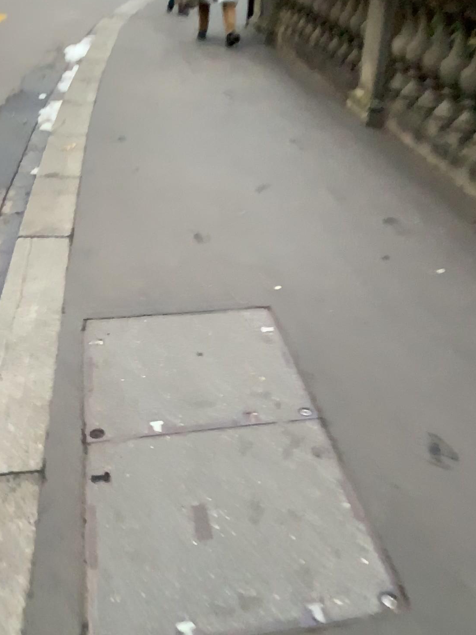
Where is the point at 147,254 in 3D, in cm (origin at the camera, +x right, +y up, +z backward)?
(-40, 28, -308)

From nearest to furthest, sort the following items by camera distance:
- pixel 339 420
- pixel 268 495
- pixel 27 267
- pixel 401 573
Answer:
pixel 401 573 < pixel 268 495 < pixel 339 420 < pixel 27 267

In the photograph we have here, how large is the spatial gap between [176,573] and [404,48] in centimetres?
398

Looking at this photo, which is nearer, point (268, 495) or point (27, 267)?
point (268, 495)

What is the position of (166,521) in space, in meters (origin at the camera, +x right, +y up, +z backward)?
(-0.18, -0.52, -1.76)

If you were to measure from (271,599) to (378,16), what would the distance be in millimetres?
4290

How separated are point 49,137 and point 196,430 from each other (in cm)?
311

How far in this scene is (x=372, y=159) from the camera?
14.2 ft

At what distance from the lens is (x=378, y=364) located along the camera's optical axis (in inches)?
94.6

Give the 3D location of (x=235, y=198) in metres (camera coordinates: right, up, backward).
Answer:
(-0.01, 0.63, -3.67)

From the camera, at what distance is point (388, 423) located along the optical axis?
2126 millimetres

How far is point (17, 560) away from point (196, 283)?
147 cm

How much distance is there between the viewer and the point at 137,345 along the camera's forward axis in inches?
96.8

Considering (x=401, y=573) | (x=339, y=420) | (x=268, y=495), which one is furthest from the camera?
(x=339, y=420)

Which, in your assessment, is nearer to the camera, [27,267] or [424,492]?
[424,492]

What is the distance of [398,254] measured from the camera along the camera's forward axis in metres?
3.19

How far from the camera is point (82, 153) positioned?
421 cm

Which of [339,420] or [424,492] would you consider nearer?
[424,492]

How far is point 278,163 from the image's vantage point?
4181mm

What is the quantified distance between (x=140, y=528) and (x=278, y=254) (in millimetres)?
1670

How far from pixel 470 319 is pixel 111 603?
1.77m

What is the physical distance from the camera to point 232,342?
250 cm

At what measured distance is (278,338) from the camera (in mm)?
2529
